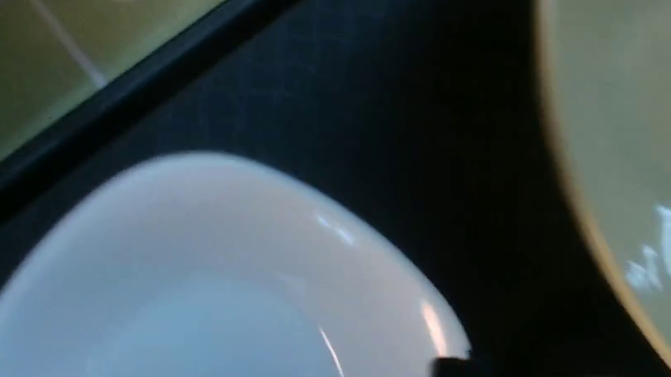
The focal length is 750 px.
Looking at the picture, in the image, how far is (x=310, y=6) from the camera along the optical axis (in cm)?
24.8

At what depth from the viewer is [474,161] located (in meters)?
0.257

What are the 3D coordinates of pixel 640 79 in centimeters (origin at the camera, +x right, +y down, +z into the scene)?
(11.3, -4.1, 27.6)

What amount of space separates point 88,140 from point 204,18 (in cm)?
4.9

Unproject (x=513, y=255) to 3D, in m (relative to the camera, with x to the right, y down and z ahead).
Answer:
(0.062, 0.023, 0.256)

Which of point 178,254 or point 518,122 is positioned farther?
point 518,122

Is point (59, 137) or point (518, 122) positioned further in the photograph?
point (518, 122)

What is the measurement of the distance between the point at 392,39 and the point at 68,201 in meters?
0.115

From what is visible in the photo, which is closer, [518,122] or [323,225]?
[323,225]

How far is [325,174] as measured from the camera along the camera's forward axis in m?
0.241

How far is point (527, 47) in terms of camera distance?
269 millimetres

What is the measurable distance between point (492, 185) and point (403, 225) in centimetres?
3.7

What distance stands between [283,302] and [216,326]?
0.81 inches

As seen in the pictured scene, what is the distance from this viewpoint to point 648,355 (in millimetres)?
268

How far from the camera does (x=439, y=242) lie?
0.249 metres

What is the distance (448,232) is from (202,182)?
0.290 ft

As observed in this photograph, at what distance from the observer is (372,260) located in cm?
21.5

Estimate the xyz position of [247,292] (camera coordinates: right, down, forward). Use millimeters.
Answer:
(-26, 31, 222)

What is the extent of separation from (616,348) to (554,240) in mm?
46

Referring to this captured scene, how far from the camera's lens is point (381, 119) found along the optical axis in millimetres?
249

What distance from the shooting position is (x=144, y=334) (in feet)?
0.694
